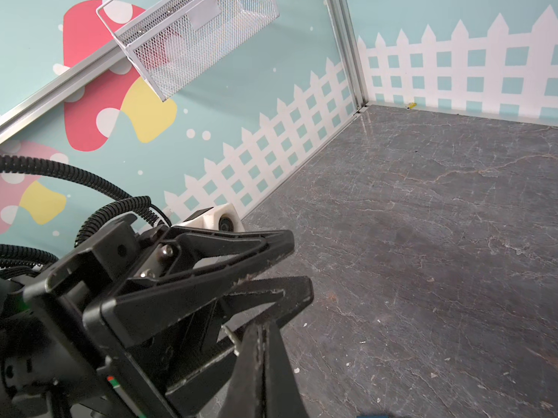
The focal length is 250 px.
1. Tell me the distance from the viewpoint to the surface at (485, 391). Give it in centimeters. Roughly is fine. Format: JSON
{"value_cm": 28}
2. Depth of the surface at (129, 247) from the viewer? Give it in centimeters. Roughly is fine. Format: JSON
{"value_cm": 13}
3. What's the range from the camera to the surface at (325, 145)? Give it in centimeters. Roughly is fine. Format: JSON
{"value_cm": 71}
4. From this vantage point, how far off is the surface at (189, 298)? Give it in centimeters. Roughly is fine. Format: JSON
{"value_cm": 10}
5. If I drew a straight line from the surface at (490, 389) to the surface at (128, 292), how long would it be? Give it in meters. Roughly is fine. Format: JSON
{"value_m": 0.36}
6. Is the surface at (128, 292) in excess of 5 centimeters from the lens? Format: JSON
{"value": true}
